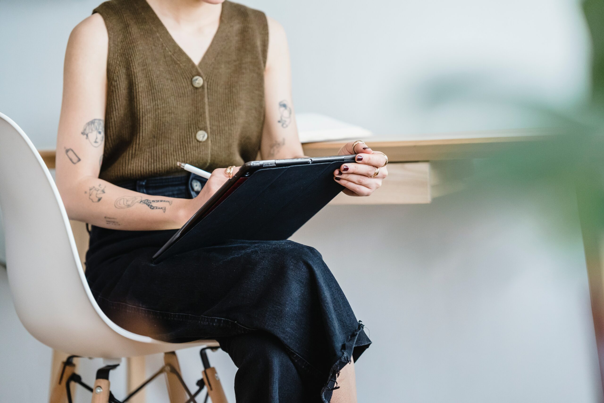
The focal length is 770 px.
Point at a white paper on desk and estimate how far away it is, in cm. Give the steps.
Position in the image: (327, 129)
Endpoints: (298, 125), (372, 134)
Size in pixels = √((372 − 298)² + (134 − 125)²) = 75 px
Real size ≈ 13.5 cm
Depth = focal length × real size ÷ size in pixels = 770 × 13.5 ÷ 75 = 138.6 cm
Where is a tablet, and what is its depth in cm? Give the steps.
Position in the image: (260, 203)
Endpoints: (153, 257), (354, 159)
Size in pixels = √((354 − 153)² + (257 − 159)²) = 224 px
Real size ≈ 27.5 cm
Depth = focal length × real size ÷ size in pixels = 770 × 27.5 ÷ 224 = 94.5 cm
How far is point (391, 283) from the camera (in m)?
1.639
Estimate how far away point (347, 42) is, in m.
1.618
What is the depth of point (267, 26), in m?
1.298
